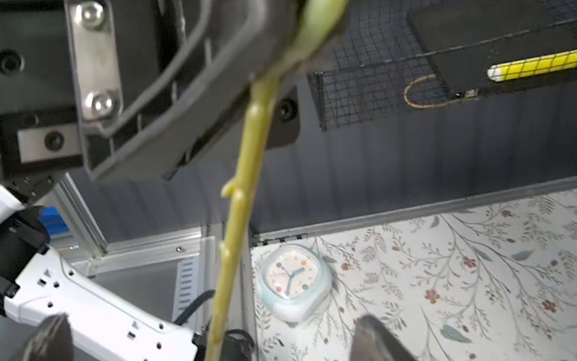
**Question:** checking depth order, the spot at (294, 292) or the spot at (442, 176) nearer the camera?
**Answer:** The spot at (294, 292).

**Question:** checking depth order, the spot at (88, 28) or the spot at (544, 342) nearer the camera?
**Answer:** The spot at (88, 28).

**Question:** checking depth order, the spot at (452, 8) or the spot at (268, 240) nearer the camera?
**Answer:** The spot at (452, 8).

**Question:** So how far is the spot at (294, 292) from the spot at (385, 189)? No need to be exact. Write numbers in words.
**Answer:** Two hundred fifty-one millimetres.

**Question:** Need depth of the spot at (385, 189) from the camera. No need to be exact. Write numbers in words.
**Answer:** Seven hundred forty-four millimetres.

